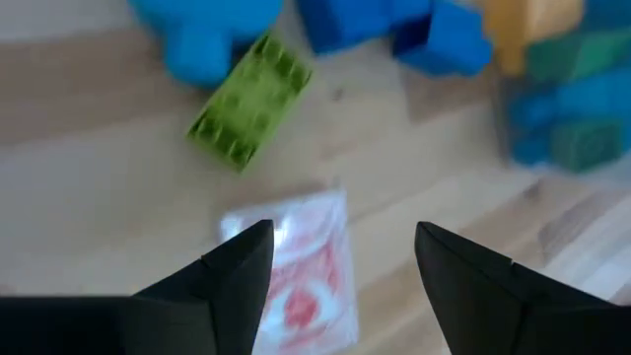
Starting at the gripper's fingertips, how far do you go along each camera axis (x right, y up, z backward) to get to the pink-white card? Answer in cm as x, y, z.
(-2.2, -3.4, -8.0)
